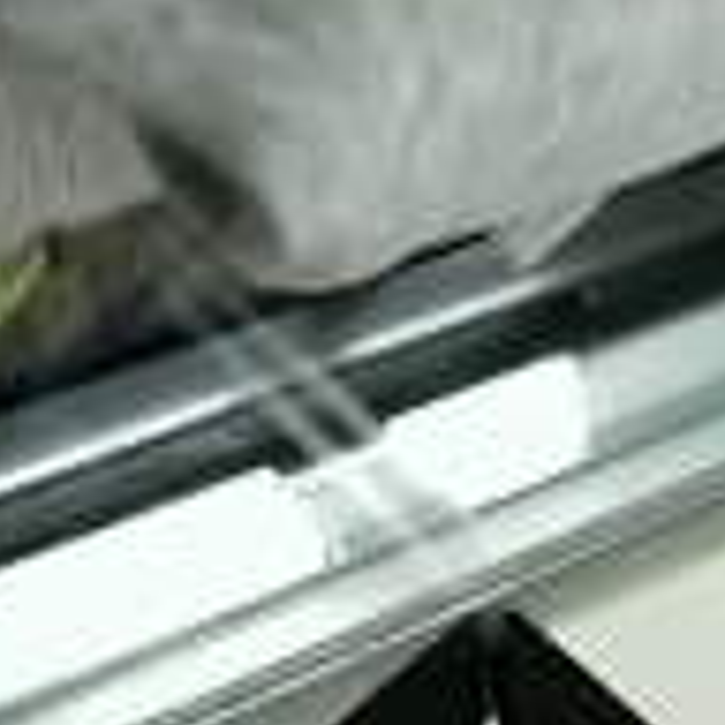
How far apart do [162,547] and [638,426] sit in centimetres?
9.2

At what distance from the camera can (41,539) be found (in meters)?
0.279

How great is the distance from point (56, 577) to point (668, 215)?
121mm

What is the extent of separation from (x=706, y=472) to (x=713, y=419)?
0.011m

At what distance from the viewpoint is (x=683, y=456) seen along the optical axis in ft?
1.096

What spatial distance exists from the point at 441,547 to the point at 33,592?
7.2 cm

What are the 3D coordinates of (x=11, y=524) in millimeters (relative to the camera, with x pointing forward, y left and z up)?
(277, 53, -25)

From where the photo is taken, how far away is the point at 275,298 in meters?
0.285

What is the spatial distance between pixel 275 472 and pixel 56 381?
0.133 feet

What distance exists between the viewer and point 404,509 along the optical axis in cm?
30.8

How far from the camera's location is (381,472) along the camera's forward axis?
0.995 feet

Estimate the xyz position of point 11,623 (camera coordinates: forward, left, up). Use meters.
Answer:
(0.280, 0.054, -0.040)

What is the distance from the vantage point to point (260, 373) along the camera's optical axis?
287mm

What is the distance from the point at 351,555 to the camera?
1.000 feet

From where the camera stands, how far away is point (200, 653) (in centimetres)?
29.6

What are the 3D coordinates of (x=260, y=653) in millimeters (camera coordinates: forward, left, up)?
(302, 17, -48)

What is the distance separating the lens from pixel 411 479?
30.7cm

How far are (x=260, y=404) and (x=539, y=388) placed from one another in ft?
0.175
